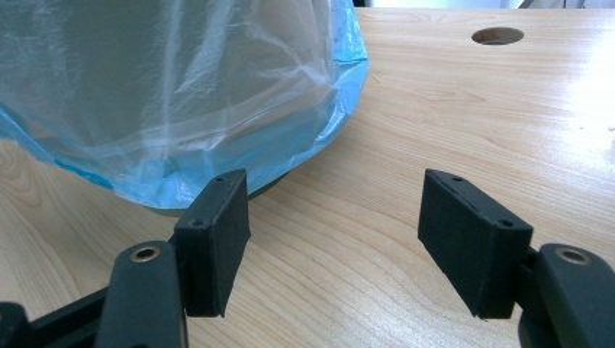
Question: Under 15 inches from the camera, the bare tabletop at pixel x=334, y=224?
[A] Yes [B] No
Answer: A

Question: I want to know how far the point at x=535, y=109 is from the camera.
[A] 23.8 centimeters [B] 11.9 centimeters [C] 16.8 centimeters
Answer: A

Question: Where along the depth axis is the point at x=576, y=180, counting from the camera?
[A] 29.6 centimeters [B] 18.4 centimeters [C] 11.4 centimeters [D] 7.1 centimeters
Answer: B

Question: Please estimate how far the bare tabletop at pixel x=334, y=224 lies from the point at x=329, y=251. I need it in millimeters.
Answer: 20 millimeters.

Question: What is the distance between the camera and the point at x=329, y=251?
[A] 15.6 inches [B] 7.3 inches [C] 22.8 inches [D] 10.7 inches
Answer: B

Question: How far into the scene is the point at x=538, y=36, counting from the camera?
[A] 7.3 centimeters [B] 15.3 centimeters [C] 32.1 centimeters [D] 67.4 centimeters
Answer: C

